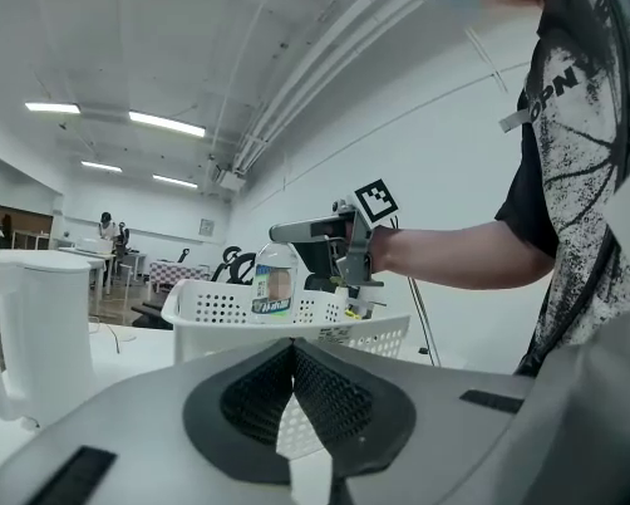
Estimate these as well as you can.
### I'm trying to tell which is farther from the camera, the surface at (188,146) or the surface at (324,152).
The surface at (188,146).

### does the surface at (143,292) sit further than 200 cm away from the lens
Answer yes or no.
Yes.

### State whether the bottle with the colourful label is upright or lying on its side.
The bottle is upright.

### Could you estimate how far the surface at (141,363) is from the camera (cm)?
29.2 cm.

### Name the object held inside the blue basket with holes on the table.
The basket is white, not blue, and a clear bottle with a colourful label is in it.

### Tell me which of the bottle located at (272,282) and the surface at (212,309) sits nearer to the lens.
The bottle located at (272,282).

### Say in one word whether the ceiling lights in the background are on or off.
On

